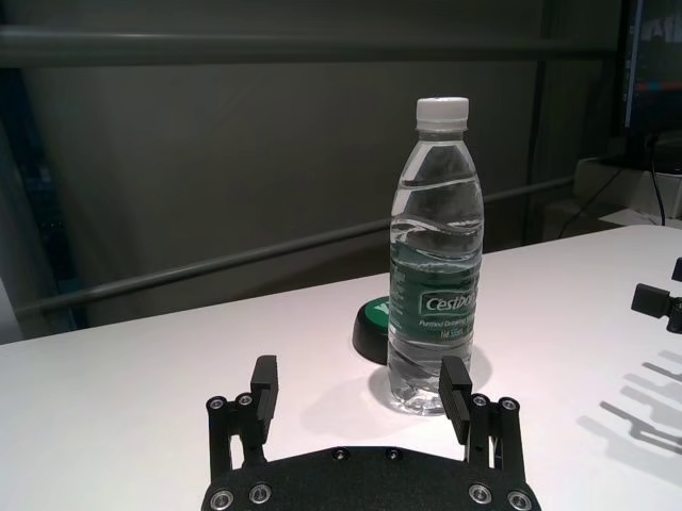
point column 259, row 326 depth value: 45.9 cm
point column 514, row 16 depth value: 116.8 cm
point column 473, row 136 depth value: 120.4 cm
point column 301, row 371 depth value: 38.0 cm
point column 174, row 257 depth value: 90.1 cm
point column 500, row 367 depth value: 37.0 cm
